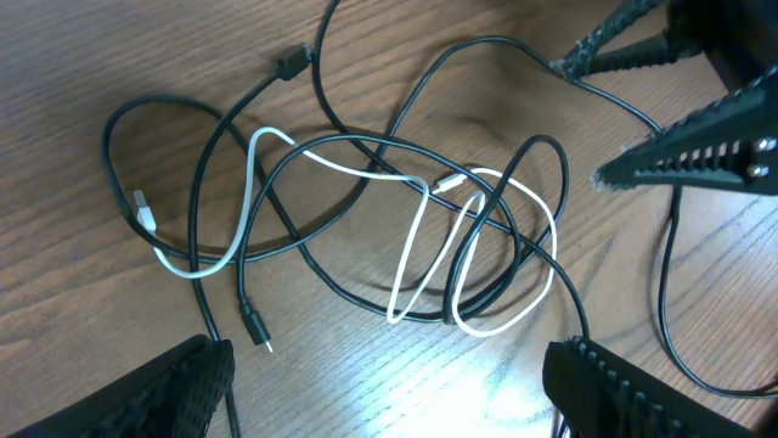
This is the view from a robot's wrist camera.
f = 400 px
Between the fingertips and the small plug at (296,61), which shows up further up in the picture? The small plug at (296,61)
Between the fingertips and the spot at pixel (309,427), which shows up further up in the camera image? The fingertips
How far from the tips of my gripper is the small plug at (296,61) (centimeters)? Approximately 24.5 centimetres
